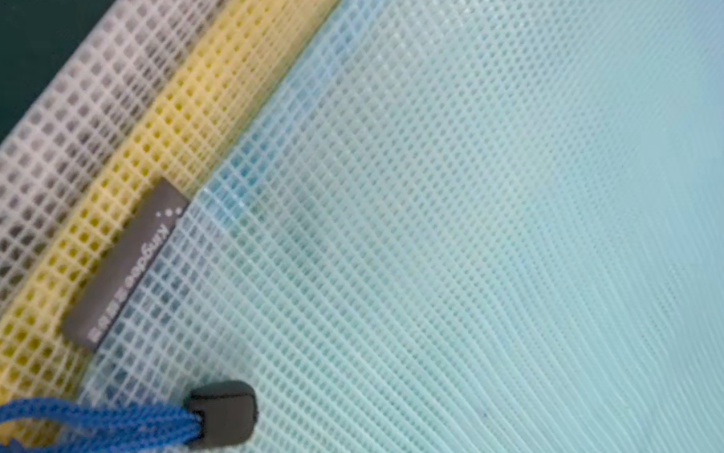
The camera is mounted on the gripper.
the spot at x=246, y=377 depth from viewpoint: 4.7 in
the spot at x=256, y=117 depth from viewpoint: 4.3 in
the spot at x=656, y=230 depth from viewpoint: 8.5 in
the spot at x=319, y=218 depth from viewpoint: 4.9 in
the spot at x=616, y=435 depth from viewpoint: 8.9 in
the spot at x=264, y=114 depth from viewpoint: 4.3 in
